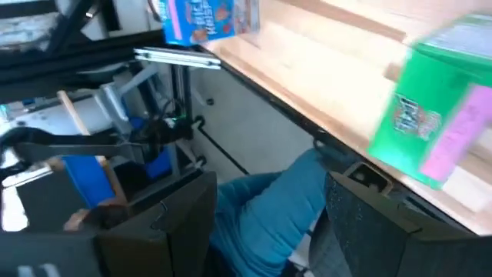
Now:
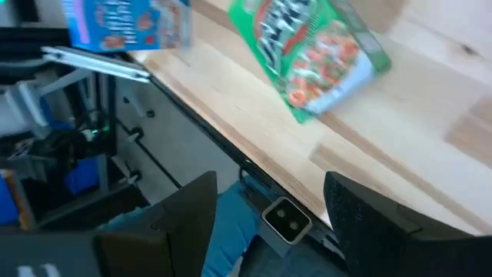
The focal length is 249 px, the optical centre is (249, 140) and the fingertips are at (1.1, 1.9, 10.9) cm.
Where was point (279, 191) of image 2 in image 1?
[356, 158]
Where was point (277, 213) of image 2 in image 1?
[356, 176]
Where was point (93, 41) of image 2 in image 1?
[184, 36]
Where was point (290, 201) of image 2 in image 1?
[369, 166]
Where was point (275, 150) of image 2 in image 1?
[352, 117]
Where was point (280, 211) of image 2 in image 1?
[359, 174]
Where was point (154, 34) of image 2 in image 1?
[229, 22]
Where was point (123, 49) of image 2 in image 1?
[207, 40]
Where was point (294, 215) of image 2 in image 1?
[373, 178]
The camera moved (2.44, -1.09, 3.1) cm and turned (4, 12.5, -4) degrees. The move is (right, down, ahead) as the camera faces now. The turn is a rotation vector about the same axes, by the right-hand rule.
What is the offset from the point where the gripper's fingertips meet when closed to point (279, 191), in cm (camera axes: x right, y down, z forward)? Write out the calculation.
Match in image 1: (356, 158)
Lens distortion: small
Without the rotation = (356, 158) rotated by (-4, -12.5, 4) degrees = (295, 179)
Shift in x = 295 - 279 = 16 px
Pixels from centre = 295 - 249 = 46 px
Depth = (focal length · move right - pixels from centre · move ahead) / shift = (249 · 2.44 - 46 · 3.1) / 16 = (607.56 - 142.6) / 16 = 464.96 / 16 = 29.1 cm
Right of the camera = (x - centre x) · depth / focal length = (279 - 249) · 29.1 / 249 = 3.5 cm
Down from the camera = (y - centre y) · depth / focal length = (191 - 140) · 29.1 / 249 = 6.0 cm
From the fingertips = (right, down, depth) - fingertips = (3.5, 6.0, 29.1) - (1.1, 1.9, 10.9) = (2.4, 4.1, 18.2) cm
Would the fingertips close on that exact spot? no
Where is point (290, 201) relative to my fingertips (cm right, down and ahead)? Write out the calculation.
Match in image 1: (369, 166)
Lens distortion: small
Without the rotation = (369, 166) rotated by (-4, -12.5, 4) degrees = (306, 187)
Shift in x = 306 - 290 = 16 px
Pixels from centre = 306 - 249 = 57 px
Depth = (focal length · move right - pixels from centre · move ahead) / shift = (249 · 2.44 - 57 · 3.1) / 16 = (607.56 - 176.7) / 16 = 430.86 / 16 = 26.9 cm
Right of the camera = (x - centre x) · depth / focal length = (290 - 249) · 26.9 / 249 = 4.4 cm
Down from the camera = (y - centre y) · depth / focal length = (201 - 140) · 26.9 / 249 = 6.6 cm
From the fingertips = (right, down, depth) - fingertips = (4.4, 6.6, 26.9) - (1.1, 1.9, 10.9) = (3.3, 4.7, 16.0) cm
Would the fingertips close on that exact spot? no
